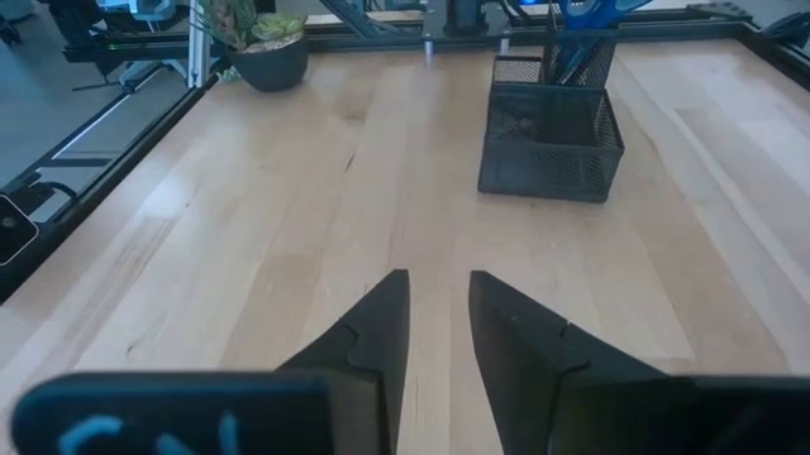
The organizer located at 549,120, left or right of the fingertips, and how much, in centimeters? Right 13.0cm
Along the approach axis, how far is the organizer located at 549,120 ahead of the jaws, in centimeters? 31.1cm
Hand frame: the organizer located at 549,120's up/down offset from the tool axis, in centimeters? Up 1.2cm
